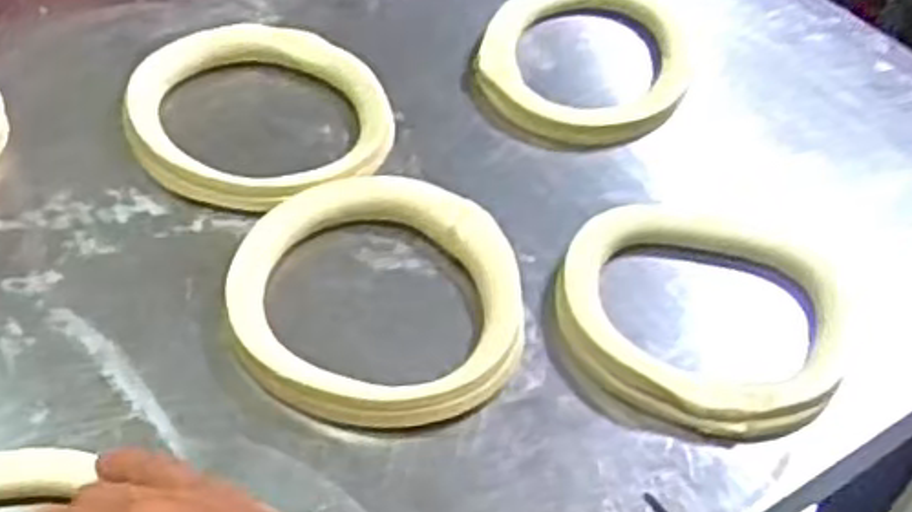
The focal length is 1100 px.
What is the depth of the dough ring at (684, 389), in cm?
55.9
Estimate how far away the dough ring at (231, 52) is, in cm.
66.0
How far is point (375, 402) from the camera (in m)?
0.549
